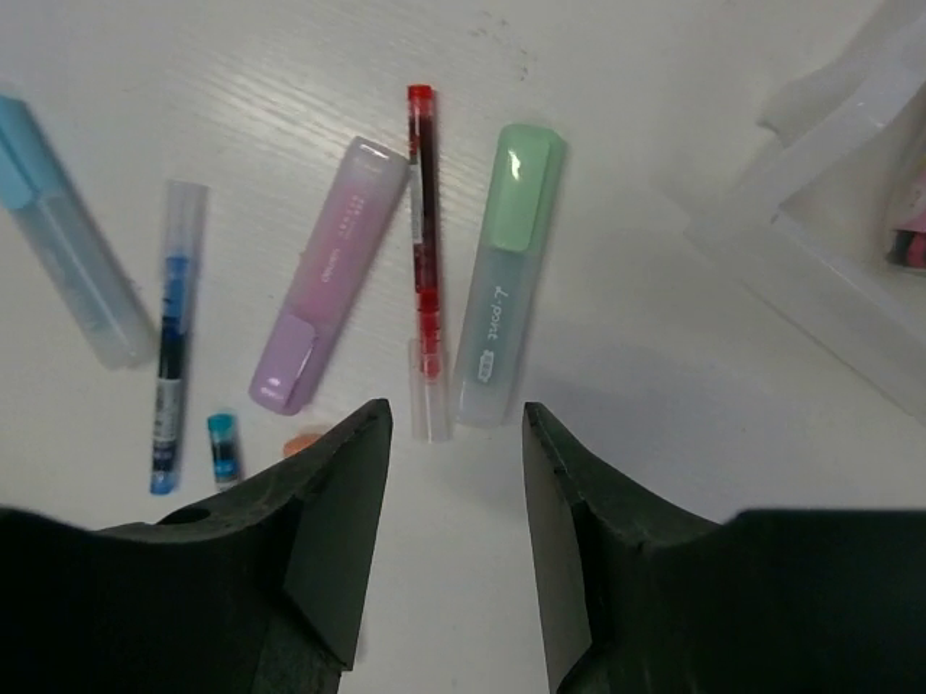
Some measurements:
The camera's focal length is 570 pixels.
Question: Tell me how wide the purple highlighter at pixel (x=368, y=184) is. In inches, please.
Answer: Best guess: 1.0 in.

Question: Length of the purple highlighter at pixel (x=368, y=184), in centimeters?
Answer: Approximately 11.6 cm.

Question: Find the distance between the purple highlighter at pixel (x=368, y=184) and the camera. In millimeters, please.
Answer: The depth is 218 mm.

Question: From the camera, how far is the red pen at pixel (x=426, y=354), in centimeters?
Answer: Around 23.5 cm.

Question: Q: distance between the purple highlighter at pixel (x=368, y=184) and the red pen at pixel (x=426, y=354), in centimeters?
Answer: My estimate is 7.1 cm.

